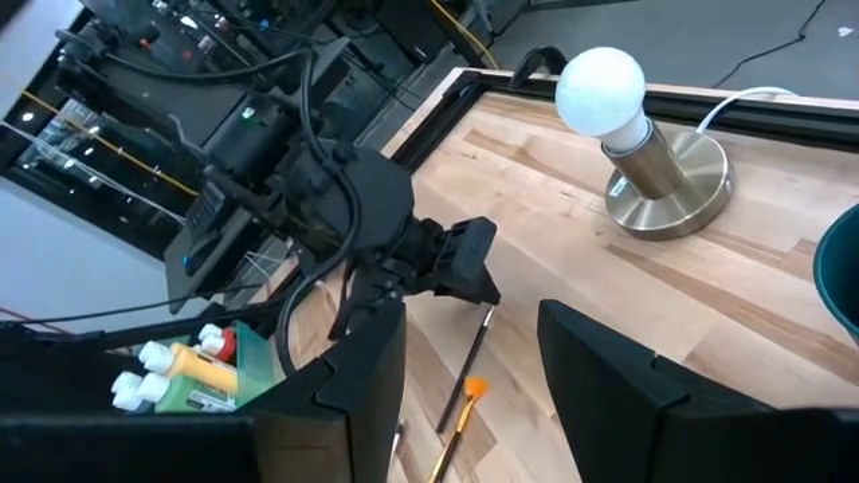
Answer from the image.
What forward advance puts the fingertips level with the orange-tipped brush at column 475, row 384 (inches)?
Approximately 8.8 inches
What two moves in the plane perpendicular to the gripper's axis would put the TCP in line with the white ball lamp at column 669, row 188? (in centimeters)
Right: 17.0 centimeters and down: 2.5 centimeters
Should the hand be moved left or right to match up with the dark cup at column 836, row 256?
Right
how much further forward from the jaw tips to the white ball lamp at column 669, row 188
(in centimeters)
Approximately 23.7 centimeters
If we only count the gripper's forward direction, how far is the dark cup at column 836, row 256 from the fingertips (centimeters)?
Approximately 6.8 centimeters
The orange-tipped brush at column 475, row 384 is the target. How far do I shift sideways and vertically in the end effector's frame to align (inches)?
Right: 0.9 inches and down: 7.9 inches
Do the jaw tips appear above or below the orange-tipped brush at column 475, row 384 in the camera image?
Above
